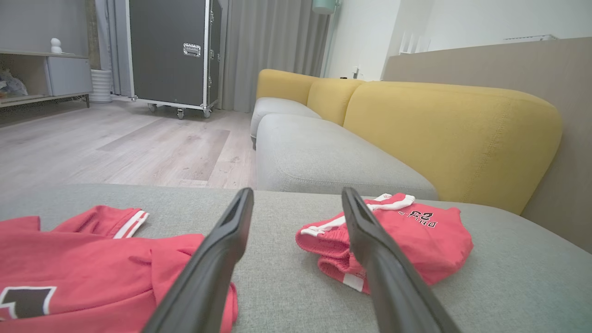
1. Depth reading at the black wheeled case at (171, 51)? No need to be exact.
211 cm
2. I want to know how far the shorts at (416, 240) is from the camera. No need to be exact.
25 cm
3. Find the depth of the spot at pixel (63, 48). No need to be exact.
215 cm
